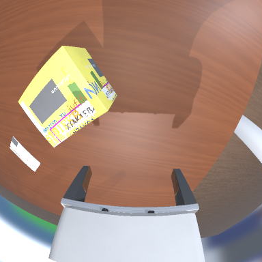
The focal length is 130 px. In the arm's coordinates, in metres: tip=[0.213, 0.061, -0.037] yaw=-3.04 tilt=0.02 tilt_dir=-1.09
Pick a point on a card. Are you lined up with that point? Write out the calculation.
Card: at (24, 154)
Spot straight below the gripper: (133, 141)
Error right in the picture ≈ -0.238 m
Error up in the picture ≈ -0.051 m
Picture right, in the arm's axes = (cos(yaw), sin(yaw)) = (cos(-3.04), sin(-3.04)) = (-0.995, -0.101)
Picture up, in the arm's axes = (-sin(yaw), cos(yaw)) = (0.101, -0.995)
Move = error right · picture right + error up · picture up = -0.238 · (-0.995, -0.101) + (-0.051) · (0.101, -0.995) = (0.232, 0.075) m
Goal = tip + move = (0.213, 0.061) + (0.232, 0.075) = (0.445, 0.136) m
Distance to move = √(0.232² + 0.075²) = 0.244 m
Lined up (within 0.02 m)? 0.244 ≥ 0.02, so no
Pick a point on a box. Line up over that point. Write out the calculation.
Box: at (67, 94)
Spot straight below the gripper: (133, 141)
Error right in the picture ≈ -0.054 m
Error up in the picture ≈ 0.081 m
Picture right, in the arm's axes = (cos(yaw), sin(yaw)) = (cos(-3.04), sin(-3.04)) = (-0.995, -0.101)
Picture up, in the arm's axes = (-sin(yaw), cos(yaw)) = (0.101, -0.995)
Move = error right · picture right + error up · picture up = -0.054 · (-0.995, -0.101) + 0.081 · (0.101, -0.995) = (0.062, -0.075) m
Goal = tip + move = (0.213, 0.061) + (0.062, -0.075) = (0.275, -0.014) m
Distance to move = √(0.062² + (-0.075)²) = 0.097 m
Lined up to begin with (within 0.02 m)? 0.097 ≥ 0.02, so no
